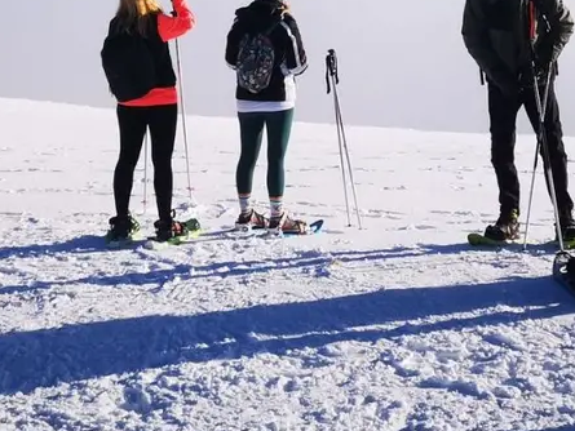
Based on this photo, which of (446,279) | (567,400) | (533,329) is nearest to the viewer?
(567,400)

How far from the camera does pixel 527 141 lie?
1742 centimetres

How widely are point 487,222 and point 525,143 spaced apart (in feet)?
29.3

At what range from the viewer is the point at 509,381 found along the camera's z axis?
469 centimetres

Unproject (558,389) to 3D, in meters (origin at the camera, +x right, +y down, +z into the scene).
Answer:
(1.21, 0.77, 4.57)

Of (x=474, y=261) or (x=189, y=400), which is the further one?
(x=474, y=261)

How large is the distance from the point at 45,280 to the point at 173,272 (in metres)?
0.78

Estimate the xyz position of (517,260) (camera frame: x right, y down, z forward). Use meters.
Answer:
(1.53, 0.30, 6.78)

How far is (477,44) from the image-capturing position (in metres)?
6.88

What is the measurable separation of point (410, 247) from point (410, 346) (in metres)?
2.30

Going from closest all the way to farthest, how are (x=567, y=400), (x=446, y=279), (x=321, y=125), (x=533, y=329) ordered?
(x=567, y=400)
(x=533, y=329)
(x=446, y=279)
(x=321, y=125)

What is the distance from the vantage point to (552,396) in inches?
177

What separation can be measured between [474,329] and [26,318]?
2.43 meters

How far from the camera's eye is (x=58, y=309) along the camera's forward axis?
19.5 feet

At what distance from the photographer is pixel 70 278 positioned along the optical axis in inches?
261

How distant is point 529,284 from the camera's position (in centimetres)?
611

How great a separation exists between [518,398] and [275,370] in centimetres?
114

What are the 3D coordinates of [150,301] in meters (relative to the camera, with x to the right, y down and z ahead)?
(-0.77, 0.49, 6.06)

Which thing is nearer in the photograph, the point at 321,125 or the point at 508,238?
the point at 508,238

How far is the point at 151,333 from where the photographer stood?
547 centimetres

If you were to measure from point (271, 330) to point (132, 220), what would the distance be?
7.94ft

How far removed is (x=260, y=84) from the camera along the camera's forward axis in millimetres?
7493

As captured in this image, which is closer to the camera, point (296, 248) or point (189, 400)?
point (189, 400)
